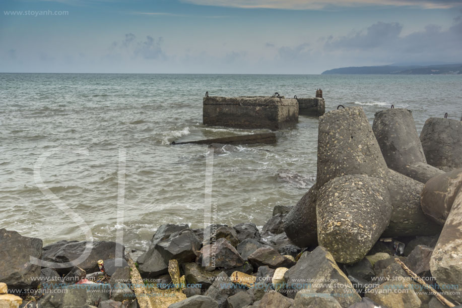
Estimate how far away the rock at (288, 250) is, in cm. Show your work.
Opposite edges: (277, 248), (300, 252)
Physical size ≈ 29.9 cm
Size in the image = √((300 - 277)² + (252 - 248)²) = 23 px
Focal length ≈ 360 px
Distance = focal length · physical size / size in the image = 360 · 29.9 / 23 = 468.0 cm
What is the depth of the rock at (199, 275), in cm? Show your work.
Opposite edges: (183, 267), (216, 277)
Physical size ≈ 35.8 cm
Size in the image = √((216 - 183)² + (277 - 267)²) = 34 px
Distance = focal length · physical size / size in the image = 360 · 35.8 / 34 = 379.1 cm
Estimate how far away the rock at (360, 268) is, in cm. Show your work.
Opposite edges: (347, 274), (371, 263)
Physical size ≈ 23.4 cm
Size in the image = √((371 - 347)² + (274 - 263)²) = 26 px
Distance = focal length · physical size / size in the image = 360 · 23.4 / 26 = 324.0 cm
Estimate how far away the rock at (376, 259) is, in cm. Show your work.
Opposite edges: (369, 261), (386, 253)
Physical size ≈ 19.2 cm
Size in the image = √((386 - 369)² + (261 - 253)²) = 19 px
Distance = focal length · physical size / size in the image = 360 · 19.2 / 19 = 363.8 cm
